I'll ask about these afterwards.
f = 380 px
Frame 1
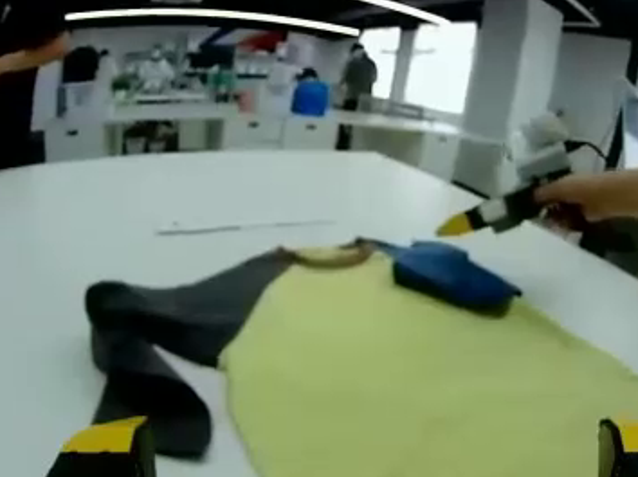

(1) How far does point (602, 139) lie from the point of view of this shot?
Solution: 3701 mm
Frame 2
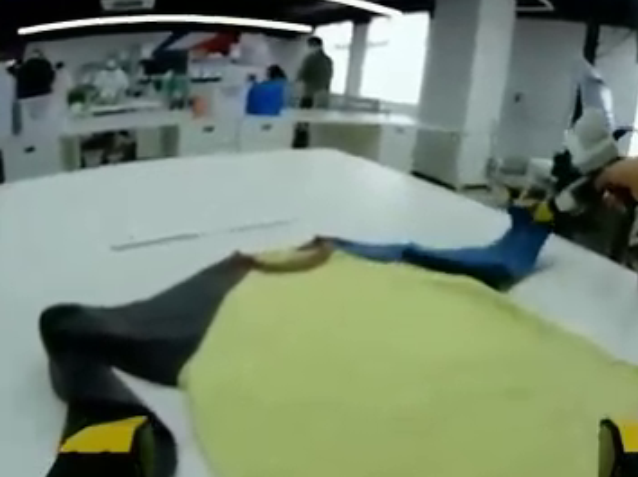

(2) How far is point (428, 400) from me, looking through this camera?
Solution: 261 mm
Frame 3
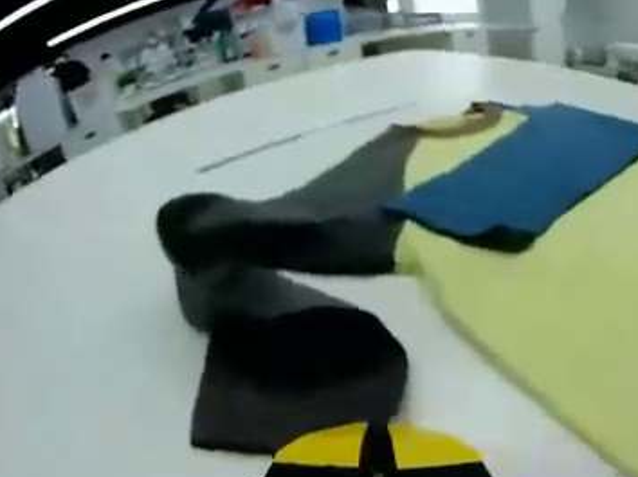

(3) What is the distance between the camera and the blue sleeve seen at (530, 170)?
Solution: 243 mm
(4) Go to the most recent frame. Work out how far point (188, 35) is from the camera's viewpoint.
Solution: 5313 mm
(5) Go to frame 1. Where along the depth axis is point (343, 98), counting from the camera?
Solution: 3633 mm
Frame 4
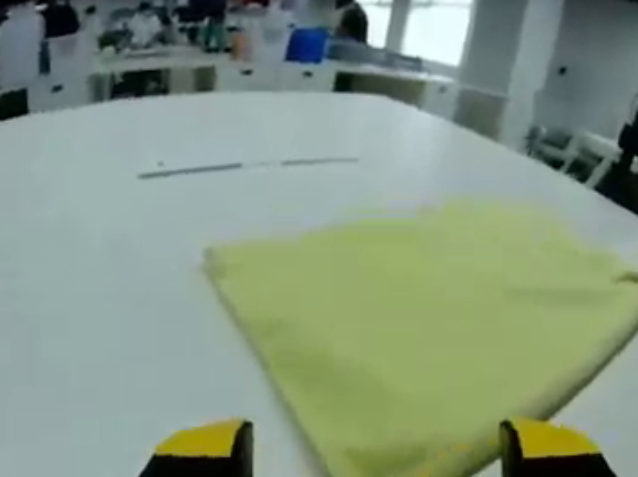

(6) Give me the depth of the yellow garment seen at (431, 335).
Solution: 217 mm
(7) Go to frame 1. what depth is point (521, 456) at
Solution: 209 mm
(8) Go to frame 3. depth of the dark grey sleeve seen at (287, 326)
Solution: 148 mm
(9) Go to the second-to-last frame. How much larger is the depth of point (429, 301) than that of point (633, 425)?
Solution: 82 mm
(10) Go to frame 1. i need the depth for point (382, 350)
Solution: 323 mm
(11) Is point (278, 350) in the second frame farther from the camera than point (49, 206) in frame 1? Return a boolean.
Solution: false
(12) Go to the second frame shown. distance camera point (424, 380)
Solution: 282 mm
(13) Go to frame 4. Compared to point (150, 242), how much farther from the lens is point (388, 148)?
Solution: 307 mm
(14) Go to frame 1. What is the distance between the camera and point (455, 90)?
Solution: 4792 mm
